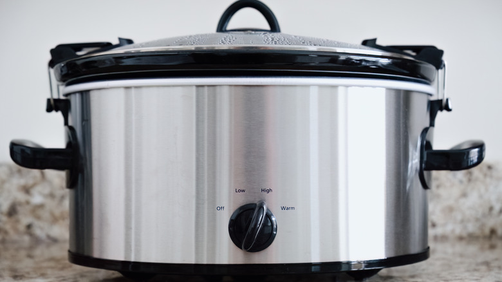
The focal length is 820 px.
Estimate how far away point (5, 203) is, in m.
1.072
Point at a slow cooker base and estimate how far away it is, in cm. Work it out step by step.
Location: (246, 268)
Endpoints: (73, 263), (428, 255)
Size in the image = √((428 − 73)² + (263 − 255)²) = 355 px
Physical size ≈ 30.7 cm
Depth = focal length × physical size ÷ size in the image = 820 × 30.7 ÷ 355 = 70.9 cm
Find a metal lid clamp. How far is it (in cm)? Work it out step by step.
Location: (429, 58)
Endpoints: (375, 38), (451, 109)
Size in the image = √((451 − 375)² + (109 − 38)²) = 104 px
Physical size ≈ 10.4 cm
Depth = focal length × physical size ÷ size in the image = 820 × 10.4 ÷ 104 = 82.0 cm
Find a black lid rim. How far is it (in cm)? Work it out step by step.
Location: (242, 65)
Endpoints: (54, 67), (435, 70)
Size in the image = √((435 − 54)² + (70 − 67)²) = 381 px
Physical size ≈ 32.7 cm
Depth = focal length × physical size ÷ size in the image = 820 × 32.7 ÷ 381 = 70.4 cm
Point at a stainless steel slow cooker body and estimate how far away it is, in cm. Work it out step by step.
Location: (244, 162)
Endpoints: (82, 170), (417, 167)
Size in the image = √((417 − 82)² + (170 − 167)²) = 335 px
Physical size ≈ 29.0 cm
Depth = focal length × physical size ÷ size in the image = 820 × 29.0 ÷ 335 = 71.0 cm
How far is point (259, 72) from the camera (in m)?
0.702
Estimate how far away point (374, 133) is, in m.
0.727
